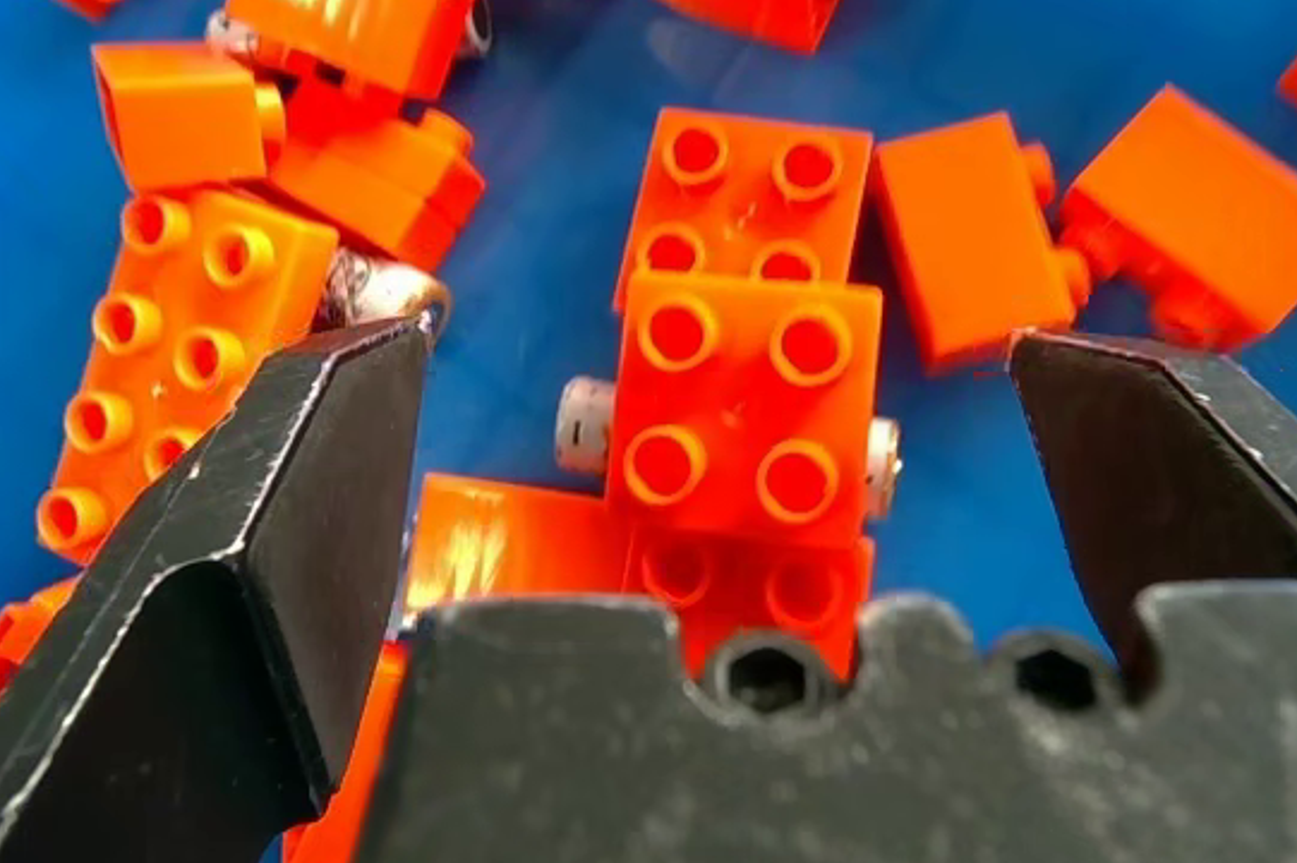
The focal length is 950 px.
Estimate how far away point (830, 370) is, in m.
0.111
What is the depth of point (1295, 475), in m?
0.064
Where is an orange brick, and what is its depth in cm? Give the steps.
Location: (744, 195)
Edges: (635, 206), (854, 234)
Size in the image = √((854 − 635)² + (234 − 206)²) = 221 px
True size ≈ 3.0 cm
Depth = focal length × true size ÷ size in the image = 950 × 3.0 ÷ 221 = 12.9 cm
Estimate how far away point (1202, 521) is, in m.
0.070
